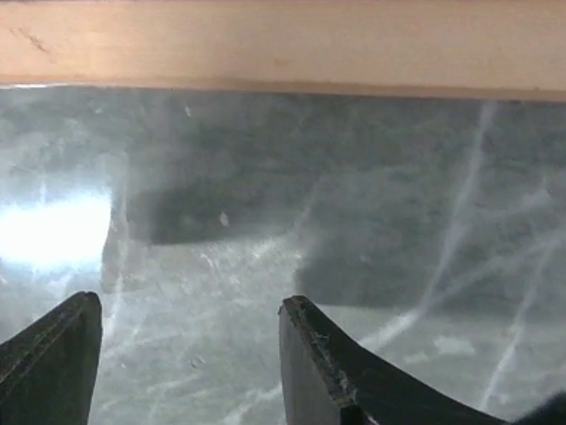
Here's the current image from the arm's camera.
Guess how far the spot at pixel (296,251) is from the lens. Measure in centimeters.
15.4 cm.
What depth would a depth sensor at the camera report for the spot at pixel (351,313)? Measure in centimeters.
15.8 cm.
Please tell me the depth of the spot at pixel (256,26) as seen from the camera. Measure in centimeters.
11.4 cm.
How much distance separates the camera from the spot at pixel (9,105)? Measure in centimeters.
15.4 cm.
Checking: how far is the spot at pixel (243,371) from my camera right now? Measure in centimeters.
17.2 cm.
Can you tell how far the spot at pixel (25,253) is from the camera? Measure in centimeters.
17.2 cm.
